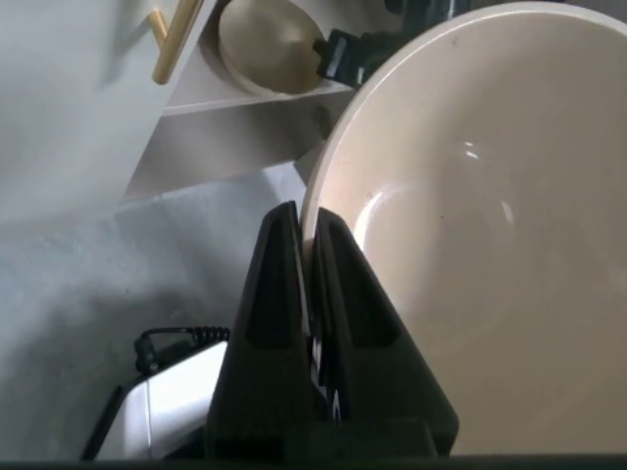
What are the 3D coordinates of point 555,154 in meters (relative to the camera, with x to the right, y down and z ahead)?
(0.088, -0.029, 0.165)

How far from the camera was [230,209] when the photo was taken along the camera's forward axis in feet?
2.903

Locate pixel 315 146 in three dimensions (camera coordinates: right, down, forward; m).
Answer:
(0.002, -0.169, 0.821)

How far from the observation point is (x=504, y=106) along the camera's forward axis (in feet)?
0.513

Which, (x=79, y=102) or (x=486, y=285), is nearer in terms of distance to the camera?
(x=486, y=285)

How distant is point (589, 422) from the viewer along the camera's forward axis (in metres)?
0.149

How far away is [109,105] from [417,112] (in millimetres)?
273

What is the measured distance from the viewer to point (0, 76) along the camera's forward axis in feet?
0.772

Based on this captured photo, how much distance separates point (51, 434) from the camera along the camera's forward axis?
25.10 inches

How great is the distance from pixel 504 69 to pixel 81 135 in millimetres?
341

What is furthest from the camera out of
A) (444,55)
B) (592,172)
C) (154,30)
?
(154,30)

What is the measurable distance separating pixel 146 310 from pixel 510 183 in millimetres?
712

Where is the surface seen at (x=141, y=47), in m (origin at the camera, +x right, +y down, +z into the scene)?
(-0.114, -0.125, 0.273)

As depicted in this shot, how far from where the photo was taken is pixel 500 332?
172 mm

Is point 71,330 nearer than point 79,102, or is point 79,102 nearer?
point 79,102

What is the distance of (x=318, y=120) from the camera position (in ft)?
2.569

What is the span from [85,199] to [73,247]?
22.0 centimetres

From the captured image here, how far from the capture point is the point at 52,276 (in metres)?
0.676

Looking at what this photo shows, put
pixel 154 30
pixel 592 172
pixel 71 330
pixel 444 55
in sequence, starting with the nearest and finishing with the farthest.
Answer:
1. pixel 444 55
2. pixel 592 172
3. pixel 154 30
4. pixel 71 330

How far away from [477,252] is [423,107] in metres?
0.064

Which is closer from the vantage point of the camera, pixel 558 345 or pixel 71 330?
pixel 558 345

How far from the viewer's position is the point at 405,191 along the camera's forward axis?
0.168 meters

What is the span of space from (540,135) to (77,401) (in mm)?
757
